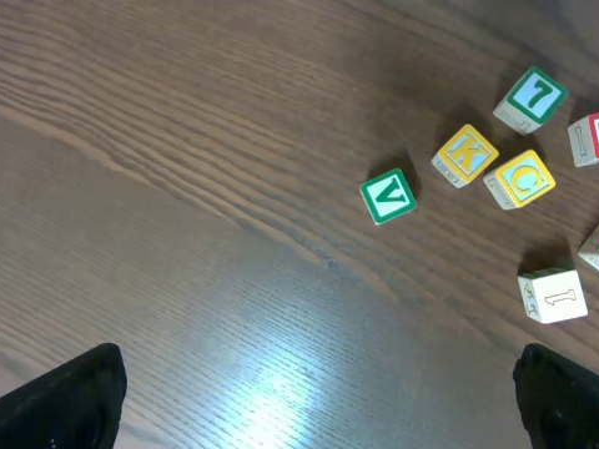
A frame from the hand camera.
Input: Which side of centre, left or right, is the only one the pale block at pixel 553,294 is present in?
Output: right
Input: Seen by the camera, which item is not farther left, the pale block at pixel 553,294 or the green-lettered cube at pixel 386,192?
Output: the pale block
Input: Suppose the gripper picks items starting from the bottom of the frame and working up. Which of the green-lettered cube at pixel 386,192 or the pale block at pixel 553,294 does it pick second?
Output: the green-lettered cube
